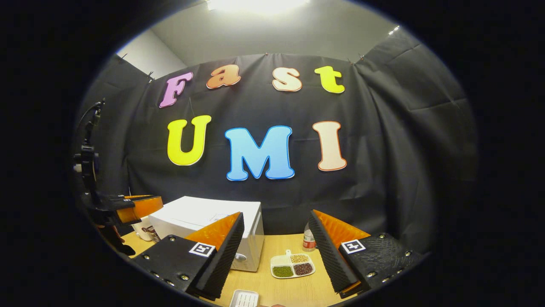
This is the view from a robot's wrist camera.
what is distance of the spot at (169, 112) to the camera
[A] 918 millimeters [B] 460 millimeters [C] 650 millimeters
C
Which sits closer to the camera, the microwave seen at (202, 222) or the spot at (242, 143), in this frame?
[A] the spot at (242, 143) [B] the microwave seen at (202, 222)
B
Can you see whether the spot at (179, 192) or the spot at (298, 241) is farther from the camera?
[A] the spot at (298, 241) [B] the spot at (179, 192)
B
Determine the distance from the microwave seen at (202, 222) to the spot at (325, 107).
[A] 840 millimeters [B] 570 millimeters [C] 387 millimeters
A
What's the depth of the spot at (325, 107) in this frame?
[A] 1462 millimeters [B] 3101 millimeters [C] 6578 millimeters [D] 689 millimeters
D
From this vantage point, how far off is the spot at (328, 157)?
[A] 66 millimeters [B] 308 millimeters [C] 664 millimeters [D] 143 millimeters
C
